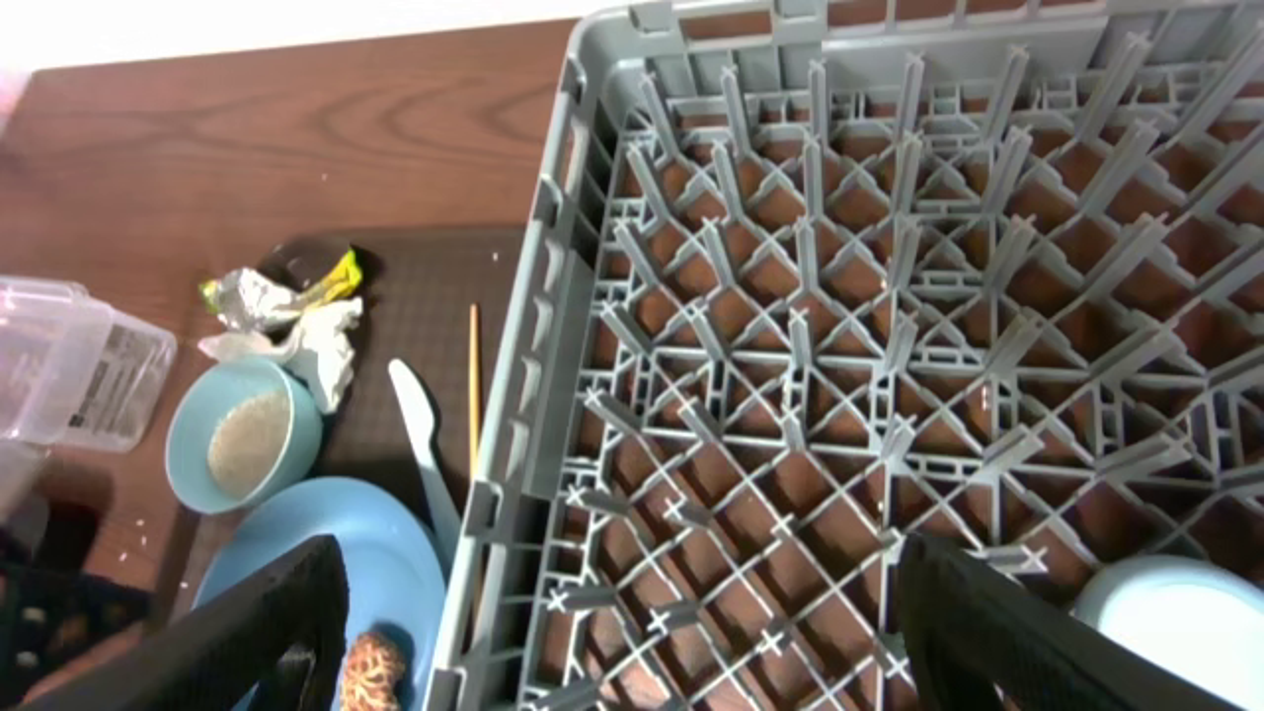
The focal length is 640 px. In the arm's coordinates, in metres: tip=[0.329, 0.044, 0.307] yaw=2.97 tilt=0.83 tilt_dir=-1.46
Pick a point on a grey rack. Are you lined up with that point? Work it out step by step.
Grey rack: pixel (779, 228)
Spot straight below the gripper: (784, 594)
Error right in the picture: about 0.017 m
Error up in the picture: about 0.236 m
Picture right, in the arm's axes = (cos(yaw), sin(yaw)) = (cos(2.97), sin(2.97)) = (-0.985, 0.171)
Picture up, in the arm's axes = (-sin(yaw), cos(yaw)) = (-0.171, -0.985)
Move = error right * picture right + error up * picture up = 0.017 * (-0.985, 0.171) + 0.236 * (-0.171, -0.985) = (-0.057, -0.230) m
Target = tip + move = (0.329, 0.044) + (-0.057, -0.230) = (0.272, -0.186) m
Length of the move = sqrt((-0.057)^2 + (-0.230)^2) = 0.237 m
Lined up (within 0.02 m)? 0.237 >= 0.02, so no
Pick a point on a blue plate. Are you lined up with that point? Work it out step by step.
Blue plate: pixel (330, 504)
Spot straight below the gripper: (784, 594)
Error right in the picture: about -0.300 m
Error up in the picture: about 0.057 m
Picture right, in the arm's axes = (cos(yaw), sin(yaw)) = (cos(2.97), sin(2.97)) = (-0.985, 0.171)
Picture up, in the arm's axes = (-sin(yaw), cos(yaw)) = (-0.171, -0.985)
Move = error right * picture right + error up * picture up = -0.300 * (-0.985, 0.171) + 0.057 * (-0.171, -0.985) = (0.286, -0.107) m
Target = tip + move = (0.329, 0.044) + (0.286, -0.107) = (0.615, -0.063) m
Length of the move = sqrt(0.286^2 + (-0.107)^2) = 0.305 m
Lined up (within 0.02 m)? 0.305 >= 0.02, so no
